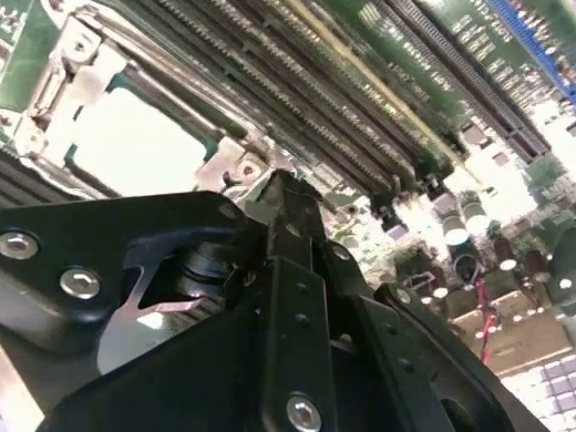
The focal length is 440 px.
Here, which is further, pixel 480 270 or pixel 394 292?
pixel 480 270

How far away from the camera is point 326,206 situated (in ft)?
0.58

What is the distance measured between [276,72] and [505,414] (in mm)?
111

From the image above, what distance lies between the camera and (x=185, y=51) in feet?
0.46

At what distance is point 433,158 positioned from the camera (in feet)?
0.51

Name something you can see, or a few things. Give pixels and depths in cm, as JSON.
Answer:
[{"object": "cpu", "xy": [134, 141], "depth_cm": 15.6}]

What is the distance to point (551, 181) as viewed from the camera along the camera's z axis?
0.537 ft

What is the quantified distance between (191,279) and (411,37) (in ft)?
0.30

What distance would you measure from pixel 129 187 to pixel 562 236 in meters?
0.17

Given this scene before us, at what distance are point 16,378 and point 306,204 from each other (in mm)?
99

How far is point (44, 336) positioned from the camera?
0.06 metres

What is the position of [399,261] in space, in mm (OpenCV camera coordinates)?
(49, 20, 196)

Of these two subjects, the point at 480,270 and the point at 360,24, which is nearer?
the point at 360,24

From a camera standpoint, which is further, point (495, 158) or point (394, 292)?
point (495, 158)

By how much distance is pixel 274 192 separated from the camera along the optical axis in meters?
0.15

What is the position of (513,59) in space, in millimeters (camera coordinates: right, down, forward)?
(68, -47, 136)

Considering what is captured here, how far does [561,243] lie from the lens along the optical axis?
18.1 centimetres

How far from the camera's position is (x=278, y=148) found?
6.36 inches
